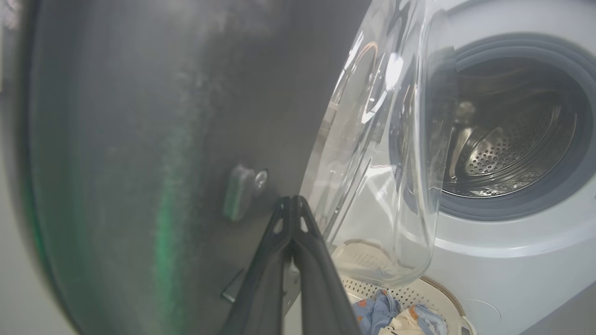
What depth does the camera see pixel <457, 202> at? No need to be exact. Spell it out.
forty-six centimetres
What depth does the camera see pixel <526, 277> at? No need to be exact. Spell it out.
forty-two centimetres
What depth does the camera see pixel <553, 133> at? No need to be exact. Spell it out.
thirty-seven centimetres
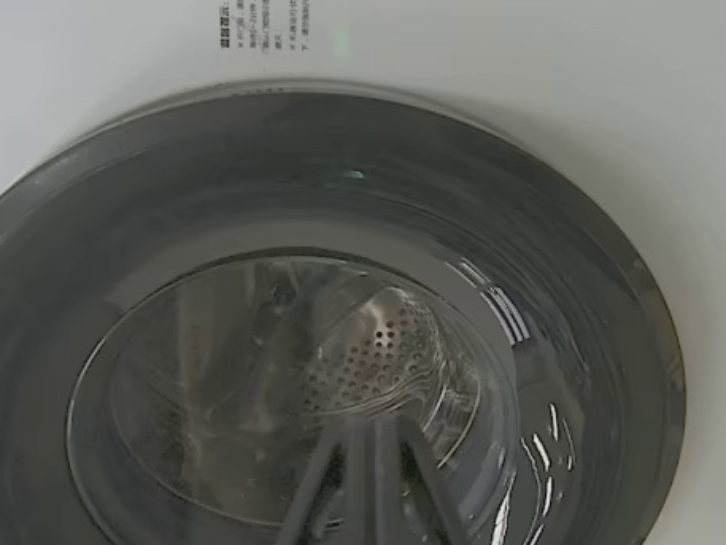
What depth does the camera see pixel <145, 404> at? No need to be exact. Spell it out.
fifty centimetres
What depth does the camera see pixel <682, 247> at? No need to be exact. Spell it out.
forty-five centimetres
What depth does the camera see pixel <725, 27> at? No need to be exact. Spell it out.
forty centimetres
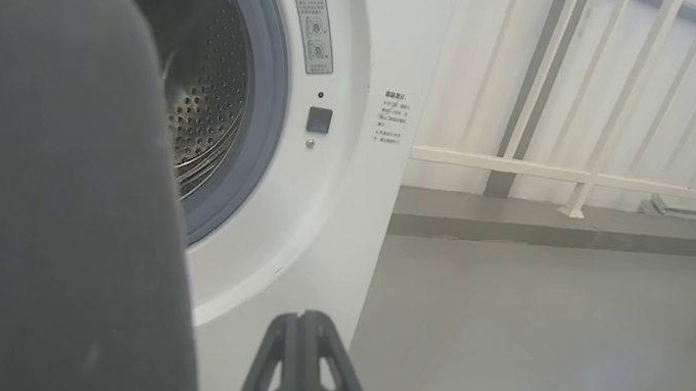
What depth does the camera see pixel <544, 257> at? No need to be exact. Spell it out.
one hundred fifty-one centimetres
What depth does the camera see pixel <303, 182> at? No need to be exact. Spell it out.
forty-seven centimetres
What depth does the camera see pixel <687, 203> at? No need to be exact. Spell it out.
one hundred eighty-three centimetres
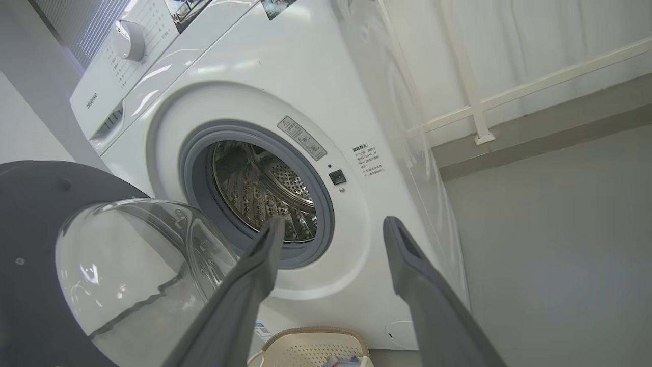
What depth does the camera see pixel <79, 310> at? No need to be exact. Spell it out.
twenty-three centimetres
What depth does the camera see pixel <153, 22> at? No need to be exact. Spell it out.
thirty-four centimetres
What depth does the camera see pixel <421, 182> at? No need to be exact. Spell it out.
forty-three centimetres
